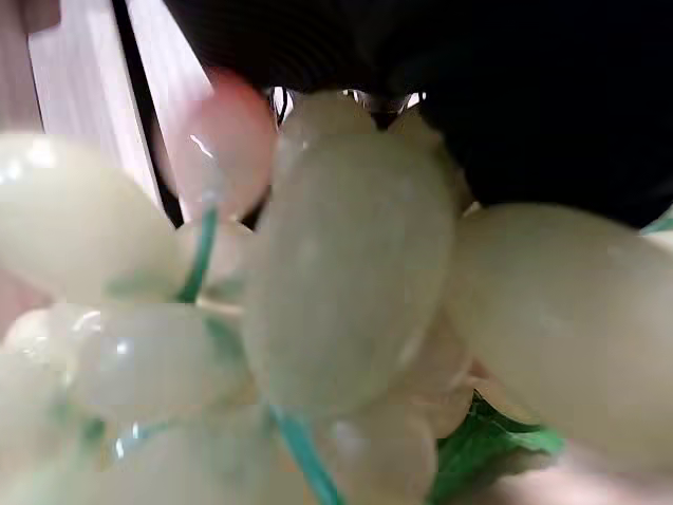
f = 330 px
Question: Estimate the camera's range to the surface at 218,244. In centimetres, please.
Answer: The image puts the surface at 218,244 at a depth of 8 cm.

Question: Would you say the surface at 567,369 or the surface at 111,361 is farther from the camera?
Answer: Of the surface at 567,369 and the surface at 111,361, the camera is farther from the surface at 111,361.

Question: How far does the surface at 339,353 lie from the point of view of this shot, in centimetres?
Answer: Relative to the camera, the surface at 339,353 sits at a depth of 6 cm.

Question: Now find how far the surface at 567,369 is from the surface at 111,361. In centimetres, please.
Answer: The estimated distance from the surface at 567,369 to the surface at 111,361 is 8 cm.

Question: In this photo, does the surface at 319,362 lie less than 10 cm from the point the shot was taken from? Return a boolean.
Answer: true

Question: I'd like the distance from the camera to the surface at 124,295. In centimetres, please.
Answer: The depth at the surface at 124,295 is 7 cm.

